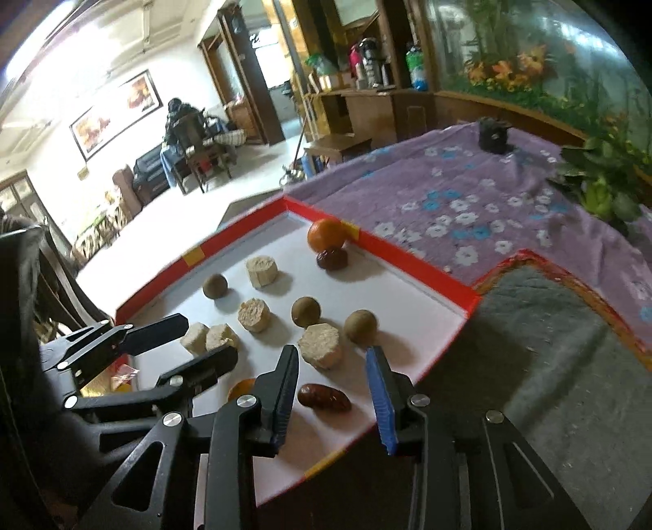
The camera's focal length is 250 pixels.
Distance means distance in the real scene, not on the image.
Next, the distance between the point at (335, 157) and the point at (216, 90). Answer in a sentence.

A string stretched from the point at (335, 157) to the point at (216, 90) would measure 4.00 m.

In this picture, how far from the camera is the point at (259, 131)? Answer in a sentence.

Relative to the camera, the point at (259, 131) sits at a depth of 3.16 m.

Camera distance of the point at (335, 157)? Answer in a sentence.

The camera sees the point at (335, 157) at a depth of 1.25 m.

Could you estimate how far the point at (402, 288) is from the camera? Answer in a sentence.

From the viewpoint of this photo, the point at (402, 288) is 0.20 m away.

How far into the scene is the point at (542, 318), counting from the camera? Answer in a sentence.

The distance from the camera to the point at (542, 318) is 0.15 m.

